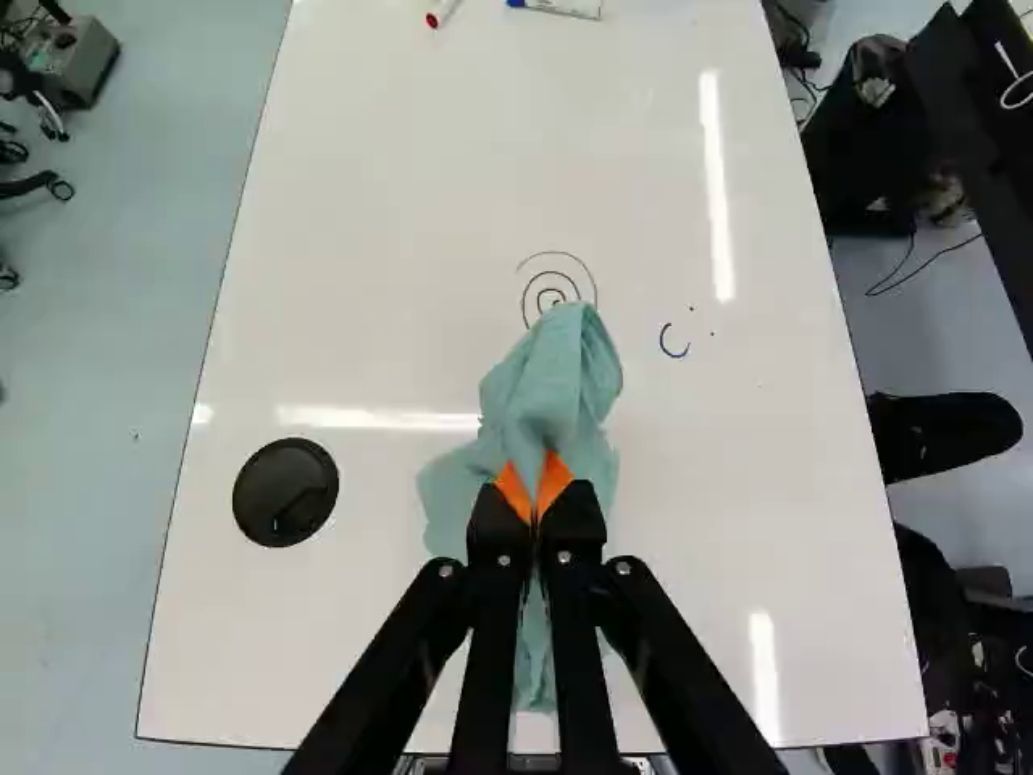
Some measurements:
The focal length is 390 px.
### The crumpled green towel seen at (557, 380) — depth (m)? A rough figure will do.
around 0.20 metres

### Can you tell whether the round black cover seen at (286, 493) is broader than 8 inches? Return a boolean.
false

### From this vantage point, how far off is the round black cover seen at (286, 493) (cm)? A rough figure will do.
around 31 centimetres

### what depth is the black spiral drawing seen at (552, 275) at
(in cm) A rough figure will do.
around 37 centimetres

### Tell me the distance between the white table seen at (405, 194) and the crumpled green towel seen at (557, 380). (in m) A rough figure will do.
around 0.32 metres

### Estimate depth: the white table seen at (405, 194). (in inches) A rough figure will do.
around 15 inches

